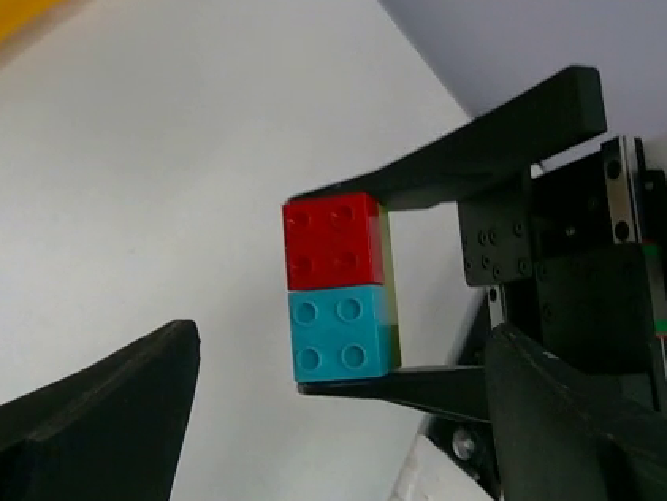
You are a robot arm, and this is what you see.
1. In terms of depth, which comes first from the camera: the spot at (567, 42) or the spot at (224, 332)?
the spot at (224, 332)
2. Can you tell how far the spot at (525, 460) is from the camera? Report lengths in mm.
110 mm
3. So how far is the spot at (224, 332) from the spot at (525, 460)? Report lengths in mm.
359 mm
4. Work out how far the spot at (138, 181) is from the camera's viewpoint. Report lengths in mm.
436 mm
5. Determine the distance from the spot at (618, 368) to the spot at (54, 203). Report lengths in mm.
344 mm
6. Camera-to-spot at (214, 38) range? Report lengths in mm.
504 mm
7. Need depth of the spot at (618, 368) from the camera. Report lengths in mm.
187 mm
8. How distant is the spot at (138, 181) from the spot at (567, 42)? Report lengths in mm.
464 mm
